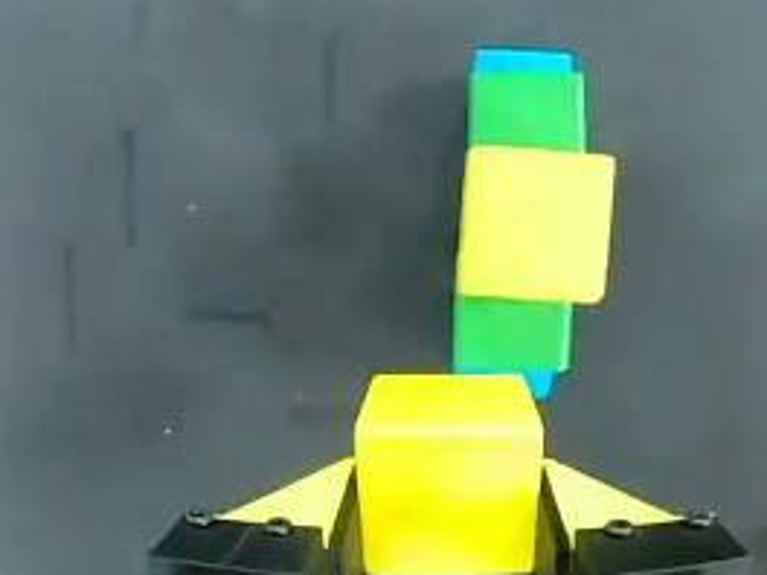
[request] the yellow cube at (538, 207), width
(1) 3 cm (2) 2 cm
[reply] 1
[request] Give me the range from the camera to the green cube at (518, 108).
(1) 22 cm (2) 15 cm
[reply] 2
[request] Depth to the yellow cube at (538, 207), please.
(1) 9 cm (2) 13 cm
[reply] 2
